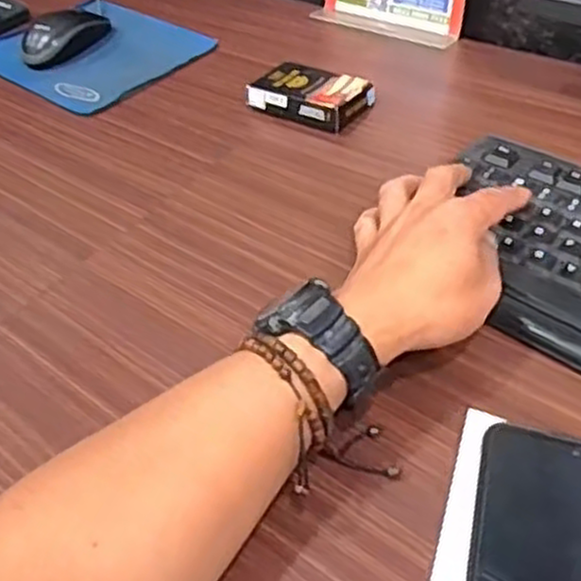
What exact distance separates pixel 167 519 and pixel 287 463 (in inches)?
2.41

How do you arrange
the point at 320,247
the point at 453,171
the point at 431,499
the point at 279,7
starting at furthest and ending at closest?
the point at 279,7 > the point at 320,247 > the point at 453,171 > the point at 431,499

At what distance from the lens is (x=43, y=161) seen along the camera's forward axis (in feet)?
2.01

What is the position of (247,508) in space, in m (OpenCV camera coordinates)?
(-0.020, 0.093, 0.345)

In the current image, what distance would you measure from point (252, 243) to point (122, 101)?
232 mm

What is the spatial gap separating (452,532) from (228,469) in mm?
109

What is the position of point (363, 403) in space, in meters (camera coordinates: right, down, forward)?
(0.037, 0.059, 0.424)

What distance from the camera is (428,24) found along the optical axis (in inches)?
28.90

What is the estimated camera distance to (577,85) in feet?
2.17

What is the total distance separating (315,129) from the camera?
0.62 metres

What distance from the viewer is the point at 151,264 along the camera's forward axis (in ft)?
1.66

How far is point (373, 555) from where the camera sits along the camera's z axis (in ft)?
1.21

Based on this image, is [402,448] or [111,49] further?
[111,49]

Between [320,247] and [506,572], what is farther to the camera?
[320,247]

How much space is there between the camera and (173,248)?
0.52m

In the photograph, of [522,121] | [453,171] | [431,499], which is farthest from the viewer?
[522,121]

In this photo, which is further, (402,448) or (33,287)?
(33,287)

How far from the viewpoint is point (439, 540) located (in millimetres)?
371

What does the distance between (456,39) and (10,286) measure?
18.88 inches

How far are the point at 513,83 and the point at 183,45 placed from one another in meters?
0.32

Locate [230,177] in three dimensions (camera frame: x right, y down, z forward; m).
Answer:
(-0.047, -0.090, 0.588)

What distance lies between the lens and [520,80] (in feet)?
2.21

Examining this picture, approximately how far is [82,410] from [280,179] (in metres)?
0.25
